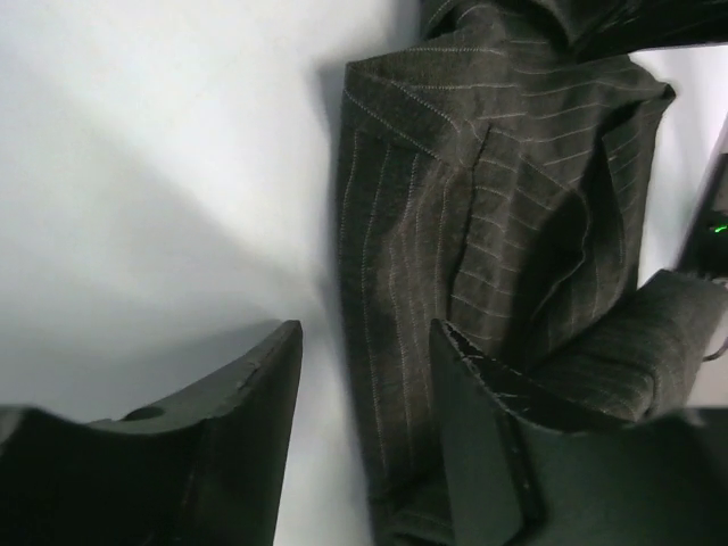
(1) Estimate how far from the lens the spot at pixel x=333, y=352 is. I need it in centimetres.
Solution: Its depth is about 16.2 centimetres.
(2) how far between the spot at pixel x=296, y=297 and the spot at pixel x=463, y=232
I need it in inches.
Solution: approx 2.9 inches
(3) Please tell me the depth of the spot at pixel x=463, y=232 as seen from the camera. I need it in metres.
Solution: 0.178 metres.
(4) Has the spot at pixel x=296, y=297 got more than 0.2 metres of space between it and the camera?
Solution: no
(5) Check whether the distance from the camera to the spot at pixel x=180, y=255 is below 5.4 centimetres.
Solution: no
